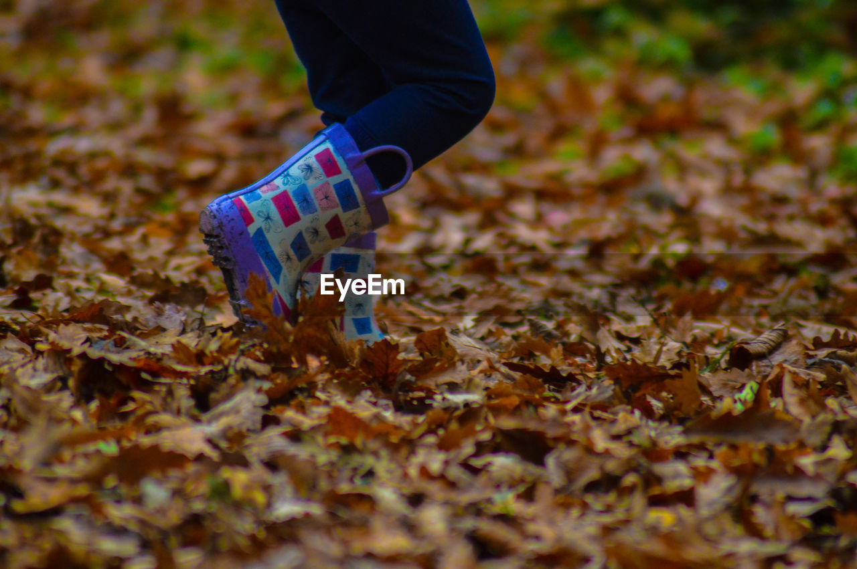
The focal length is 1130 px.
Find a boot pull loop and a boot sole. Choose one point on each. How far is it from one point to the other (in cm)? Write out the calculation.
Boot pull loop: at (406, 164), depth ≈ 106.3 cm
Boot sole: at (223, 263), depth ≈ 105.7 cm
Gap in the image plane ≈ 19.6 cm
Depth gap = 106.3 − 105.7 = 0.6 cm
Total distance = √(gap in the image plane² + depth gap²) = √(19.6² + 0.6²) = 19.6 cm
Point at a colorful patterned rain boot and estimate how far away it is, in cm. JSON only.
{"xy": [296, 216], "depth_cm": 104.8}
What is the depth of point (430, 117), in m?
1.056
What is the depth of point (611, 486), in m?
0.871
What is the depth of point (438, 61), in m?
1.048
